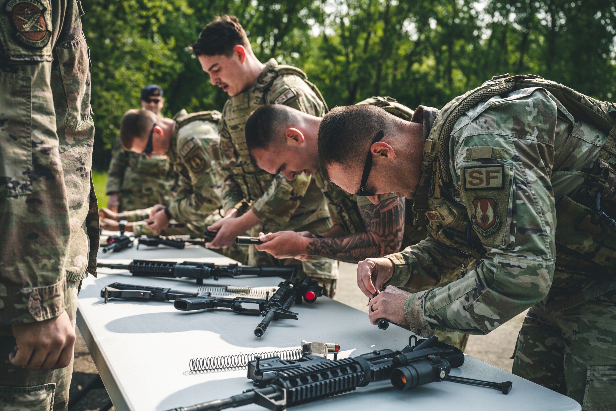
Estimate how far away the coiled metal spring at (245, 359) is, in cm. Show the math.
Endpoints: (189, 366), (301, 356)
Actual size ≈ 37.0 cm
Apparent size = sqrt((301 - 189)^2 + (366 - 356)^2) = 112 px
Focal length ≈ 490 px
Depth = focal length * actual size / apparent size = 490 * 37.0 / 112 = 161.9 cm
